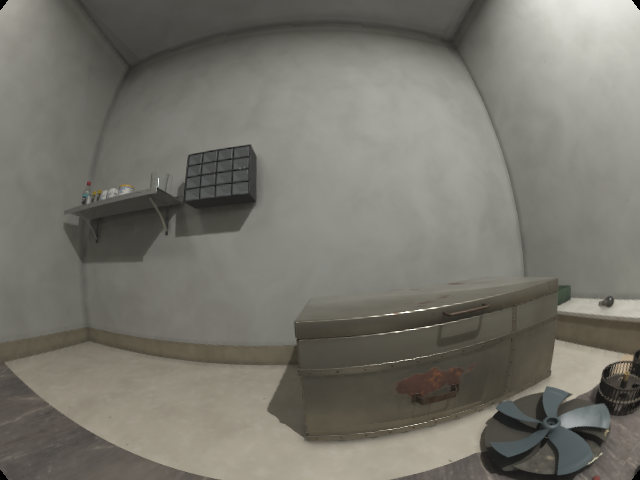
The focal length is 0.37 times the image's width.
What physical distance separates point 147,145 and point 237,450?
1935 millimetres

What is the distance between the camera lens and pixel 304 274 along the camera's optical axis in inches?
51.01

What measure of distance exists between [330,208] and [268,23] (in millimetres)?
1913

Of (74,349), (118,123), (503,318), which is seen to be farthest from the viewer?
(118,123)

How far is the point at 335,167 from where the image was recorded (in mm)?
1378

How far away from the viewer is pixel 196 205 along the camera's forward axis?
1.26 m

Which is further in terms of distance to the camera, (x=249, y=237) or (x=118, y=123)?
(x=118, y=123)

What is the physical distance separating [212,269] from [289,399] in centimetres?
83.6

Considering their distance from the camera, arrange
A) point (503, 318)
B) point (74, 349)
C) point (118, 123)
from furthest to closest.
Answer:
point (118, 123) > point (74, 349) > point (503, 318)

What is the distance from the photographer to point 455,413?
0.53 m

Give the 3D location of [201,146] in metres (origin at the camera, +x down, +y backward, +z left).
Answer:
(-0.629, -1.376, 0.798)

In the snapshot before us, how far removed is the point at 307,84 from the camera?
1458 millimetres

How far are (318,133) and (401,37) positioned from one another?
4.882 ft

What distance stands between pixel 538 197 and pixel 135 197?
8.583 feet

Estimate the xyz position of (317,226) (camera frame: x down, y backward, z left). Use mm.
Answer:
(-76, -1331, 14)

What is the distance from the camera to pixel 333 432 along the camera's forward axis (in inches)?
21.47

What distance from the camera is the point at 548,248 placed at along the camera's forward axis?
1.09m

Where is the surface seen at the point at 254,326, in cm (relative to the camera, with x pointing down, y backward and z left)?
(49.0, -125.0, 37.1)

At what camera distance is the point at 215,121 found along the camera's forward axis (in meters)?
1.40

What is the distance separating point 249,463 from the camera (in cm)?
42.7

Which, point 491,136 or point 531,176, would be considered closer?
point 531,176

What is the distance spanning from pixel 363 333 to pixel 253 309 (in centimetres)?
85.3
